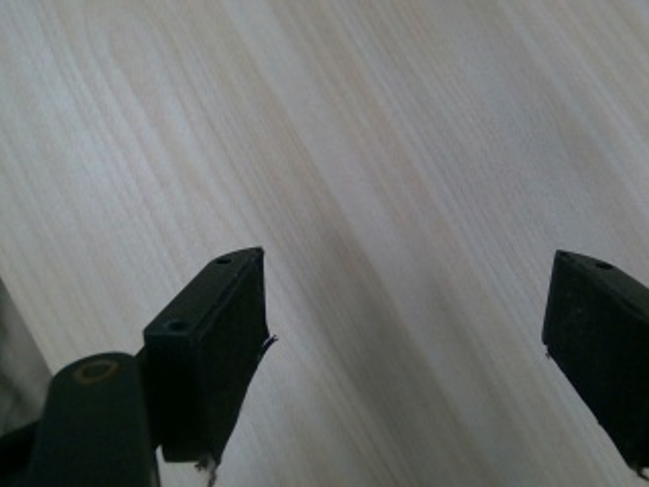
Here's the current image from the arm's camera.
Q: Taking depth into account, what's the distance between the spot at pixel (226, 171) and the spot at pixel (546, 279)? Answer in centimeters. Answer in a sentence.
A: From the spot at pixel (226, 171) to the spot at pixel (546, 279) it is 10.8 centimetres.
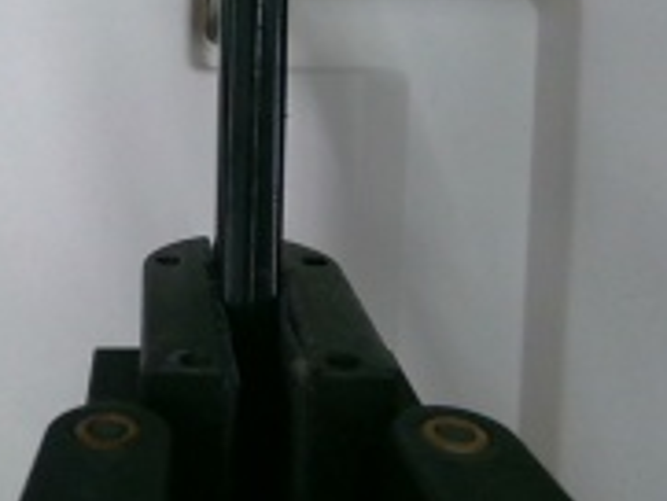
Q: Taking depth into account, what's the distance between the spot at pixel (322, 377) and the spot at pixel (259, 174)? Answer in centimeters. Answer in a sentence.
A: From the spot at pixel (322, 377) to the spot at pixel (259, 174) it is 2.5 centimetres.
